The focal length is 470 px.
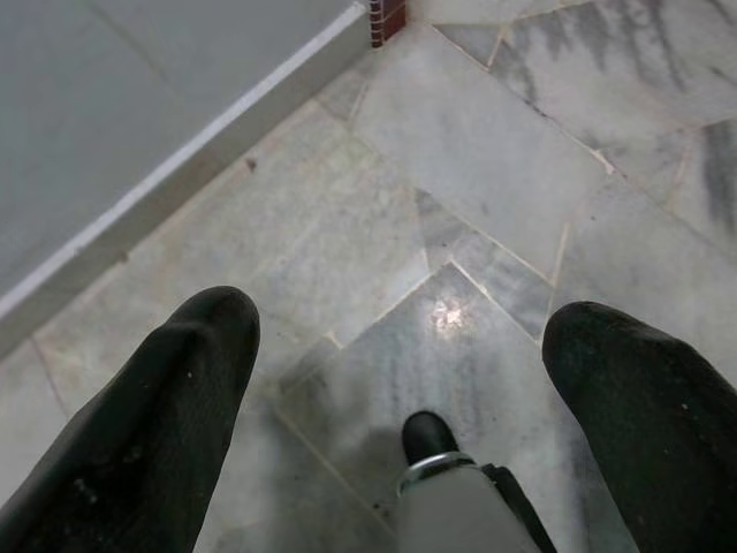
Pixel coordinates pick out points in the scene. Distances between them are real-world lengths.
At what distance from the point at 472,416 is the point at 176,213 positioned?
51.3 centimetres

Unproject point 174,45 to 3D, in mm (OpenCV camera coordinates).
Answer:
(-206, -240, 480)

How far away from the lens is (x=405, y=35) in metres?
0.715

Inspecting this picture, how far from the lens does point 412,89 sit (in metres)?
0.703

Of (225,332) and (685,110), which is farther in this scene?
(685,110)

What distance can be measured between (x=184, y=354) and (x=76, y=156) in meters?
0.542

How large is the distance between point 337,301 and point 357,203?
0.478ft

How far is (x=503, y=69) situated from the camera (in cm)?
70.3

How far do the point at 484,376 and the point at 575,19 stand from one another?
55.9cm

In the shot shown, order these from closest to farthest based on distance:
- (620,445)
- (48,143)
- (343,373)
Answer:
(620,445) < (48,143) < (343,373)

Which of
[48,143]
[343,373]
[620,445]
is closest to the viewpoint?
[620,445]

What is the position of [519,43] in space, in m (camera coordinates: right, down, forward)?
(0.224, -0.357, 0.709)

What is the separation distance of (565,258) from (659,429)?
636 millimetres

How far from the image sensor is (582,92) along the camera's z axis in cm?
69.4

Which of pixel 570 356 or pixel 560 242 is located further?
pixel 560 242

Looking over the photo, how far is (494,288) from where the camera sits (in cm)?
65.7

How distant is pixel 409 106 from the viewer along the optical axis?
2.295ft

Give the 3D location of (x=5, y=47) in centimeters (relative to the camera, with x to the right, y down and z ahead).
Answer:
(-29.7, -18.5, 37.6)

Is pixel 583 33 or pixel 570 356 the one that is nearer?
pixel 570 356

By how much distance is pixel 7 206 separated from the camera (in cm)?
49.0

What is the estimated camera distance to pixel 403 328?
0.655m

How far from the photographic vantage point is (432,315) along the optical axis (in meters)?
0.656

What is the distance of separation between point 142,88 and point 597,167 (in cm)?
60.1
